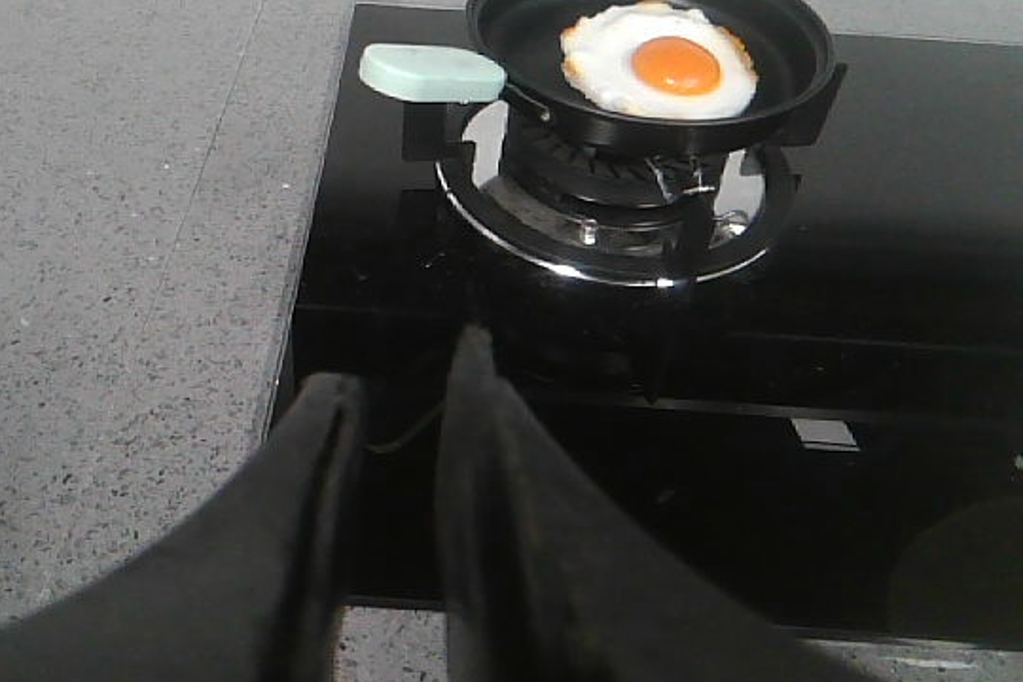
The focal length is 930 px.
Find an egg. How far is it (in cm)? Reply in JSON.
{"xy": [650, 59], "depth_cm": 42.4}
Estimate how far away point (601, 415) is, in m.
0.36
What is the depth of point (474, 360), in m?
0.12
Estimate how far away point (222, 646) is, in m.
0.06
